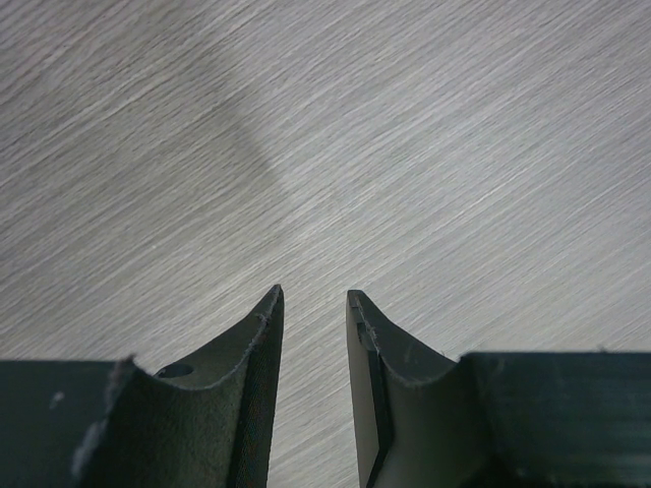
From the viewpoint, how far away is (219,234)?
228mm

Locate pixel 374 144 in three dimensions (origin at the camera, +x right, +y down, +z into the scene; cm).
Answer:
(2.7, -5.8, 22.7)

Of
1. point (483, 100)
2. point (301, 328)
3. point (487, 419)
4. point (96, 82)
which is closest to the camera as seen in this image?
point (487, 419)

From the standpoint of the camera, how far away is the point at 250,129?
0.689 feet

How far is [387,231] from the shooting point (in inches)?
9.84

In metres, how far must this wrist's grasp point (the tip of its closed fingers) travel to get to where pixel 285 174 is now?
0.096

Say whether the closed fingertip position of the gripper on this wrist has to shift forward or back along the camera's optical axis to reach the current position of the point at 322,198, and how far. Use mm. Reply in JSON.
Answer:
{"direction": "forward", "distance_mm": 84}

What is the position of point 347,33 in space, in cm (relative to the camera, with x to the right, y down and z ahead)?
(1.1, -10.8, 20.2)

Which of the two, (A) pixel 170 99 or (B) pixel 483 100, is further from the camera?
(B) pixel 483 100

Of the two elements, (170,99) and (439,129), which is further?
(439,129)

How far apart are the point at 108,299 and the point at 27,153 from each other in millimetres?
87

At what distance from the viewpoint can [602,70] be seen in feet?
0.784

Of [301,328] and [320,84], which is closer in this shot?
[320,84]

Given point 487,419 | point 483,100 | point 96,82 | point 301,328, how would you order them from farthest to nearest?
point 301,328 > point 483,100 > point 96,82 > point 487,419

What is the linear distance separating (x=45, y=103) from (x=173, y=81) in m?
0.060

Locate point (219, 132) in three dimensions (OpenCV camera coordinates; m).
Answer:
(-0.056, -0.059, 0.207)

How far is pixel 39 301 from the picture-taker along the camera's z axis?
22.1 cm

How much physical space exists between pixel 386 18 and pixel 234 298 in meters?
0.177

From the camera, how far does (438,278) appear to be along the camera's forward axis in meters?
0.272

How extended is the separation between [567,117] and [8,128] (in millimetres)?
307

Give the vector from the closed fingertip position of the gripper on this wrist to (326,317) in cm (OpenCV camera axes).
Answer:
(0.3, 2.9, 11.6)

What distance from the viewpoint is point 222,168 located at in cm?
21.5

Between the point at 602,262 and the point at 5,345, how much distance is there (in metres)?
0.402

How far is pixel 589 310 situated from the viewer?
315 mm

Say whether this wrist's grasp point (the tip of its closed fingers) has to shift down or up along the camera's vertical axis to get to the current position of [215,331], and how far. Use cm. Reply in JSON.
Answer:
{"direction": "down", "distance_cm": 3.6}

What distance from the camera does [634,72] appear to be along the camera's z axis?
9.60 inches

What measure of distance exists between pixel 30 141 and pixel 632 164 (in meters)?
0.361
